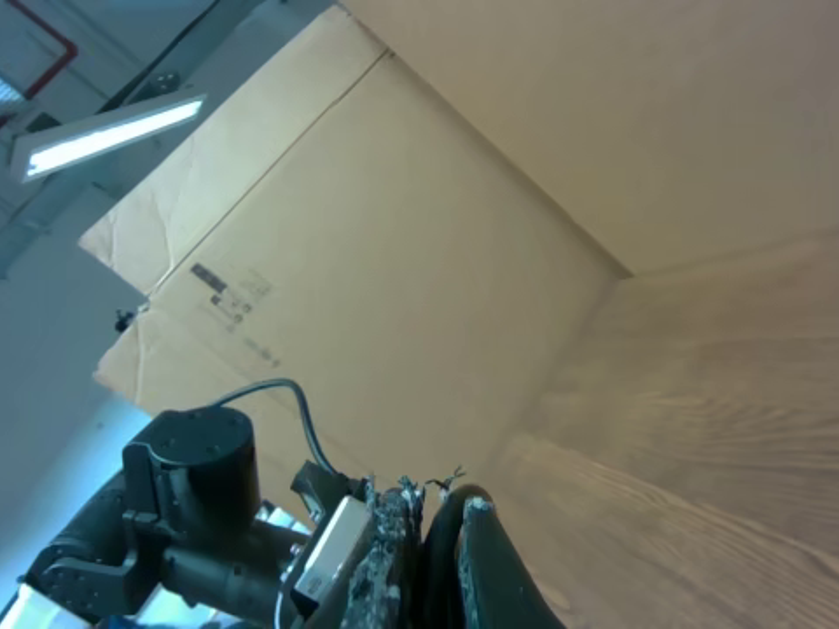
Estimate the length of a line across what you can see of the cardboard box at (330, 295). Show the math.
Actual size ≈ 81.4 cm
Edges: (175, 151), (493, 446)
Size in the image = √((493 - 175)² + (446 - 151)²) = 434 px
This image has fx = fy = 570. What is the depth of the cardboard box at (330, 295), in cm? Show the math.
Distance = focal length × actual size / size in the image = 570 × 81.4 / 434 = 106.9 cm
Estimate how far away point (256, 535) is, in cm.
34.8
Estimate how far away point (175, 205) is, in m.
1.024
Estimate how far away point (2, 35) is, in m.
2.910
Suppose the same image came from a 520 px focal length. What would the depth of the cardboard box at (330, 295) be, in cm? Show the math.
Distance = focal length × actual size / size in the image = 520 × 81.4 / 434 = 97.5 cm
